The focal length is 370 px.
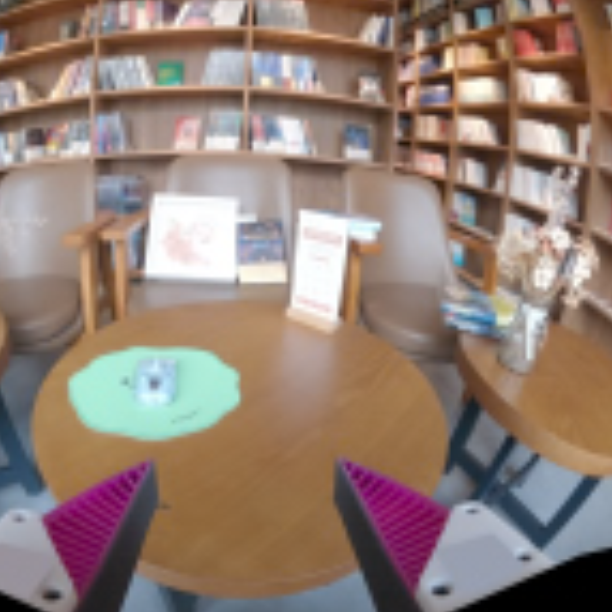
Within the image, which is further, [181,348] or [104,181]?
[104,181]

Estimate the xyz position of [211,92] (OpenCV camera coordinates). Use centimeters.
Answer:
(-49.4, -124.7, 186.2)

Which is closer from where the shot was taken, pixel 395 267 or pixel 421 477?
pixel 421 477

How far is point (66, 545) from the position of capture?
72 mm

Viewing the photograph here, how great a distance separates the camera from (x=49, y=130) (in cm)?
174.3

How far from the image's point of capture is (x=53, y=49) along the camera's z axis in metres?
1.413

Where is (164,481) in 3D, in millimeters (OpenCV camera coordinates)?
(-147, 189, 351)

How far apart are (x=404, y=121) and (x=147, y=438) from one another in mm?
4553

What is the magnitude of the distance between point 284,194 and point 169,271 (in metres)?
0.483

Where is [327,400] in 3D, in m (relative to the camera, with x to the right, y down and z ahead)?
(0.033, 0.134, 0.528)

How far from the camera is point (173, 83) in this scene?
1873 millimetres

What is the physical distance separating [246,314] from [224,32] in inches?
72.03

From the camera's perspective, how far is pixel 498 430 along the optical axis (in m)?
1.301

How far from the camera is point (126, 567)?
85 mm

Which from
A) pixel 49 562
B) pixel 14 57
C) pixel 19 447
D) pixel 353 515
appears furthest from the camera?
pixel 14 57

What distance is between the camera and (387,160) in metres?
2.191

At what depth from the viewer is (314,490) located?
1.238 ft

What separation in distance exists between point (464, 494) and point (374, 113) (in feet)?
7.385

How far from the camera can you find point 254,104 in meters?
2.089

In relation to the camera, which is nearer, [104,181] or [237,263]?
[237,263]

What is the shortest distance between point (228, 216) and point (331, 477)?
1.002m

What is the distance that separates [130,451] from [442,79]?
12.809 feet

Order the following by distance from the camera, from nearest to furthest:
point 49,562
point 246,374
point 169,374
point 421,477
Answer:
point 49,562, point 421,477, point 169,374, point 246,374
